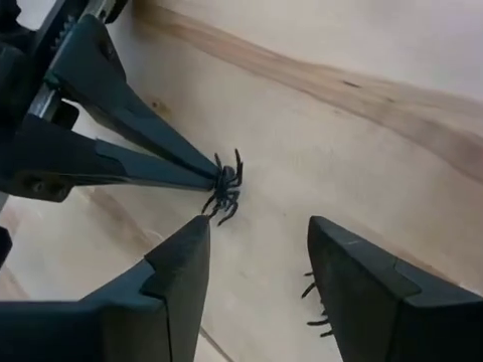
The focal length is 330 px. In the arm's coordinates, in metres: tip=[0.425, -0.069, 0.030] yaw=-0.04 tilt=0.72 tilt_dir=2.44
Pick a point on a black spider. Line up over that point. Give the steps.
Black spider: at (313, 323)
Where the gripper would land: (303, 228)
Error right in the picture ~ 0.004 m
Error up in the picture ~ -0.038 m
Picture right, in the arm's axes = (cos(yaw), sin(yaw)) = (cos(-0.04), sin(-0.04)) = (0.999, -0.040)
Picture up, in the arm's axes = (-sin(yaw), cos(yaw)) = (0.040, 0.999)
Move = error right * picture right + error up * picture up = 0.004 * (0.999, -0.040) + (-0.038) * (0.040, 0.999) = (0.002, -0.038) m
New position = tip + move = (0.425, -0.069) + (0.002, -0.038) = (0.427, -0.107) m
Distance to move = sqrt(0.002**2 + (-0.038)**2) = 0.038 m
Lined up to begin with (within 0.02 m)? 0.038 >= 0.02, so no
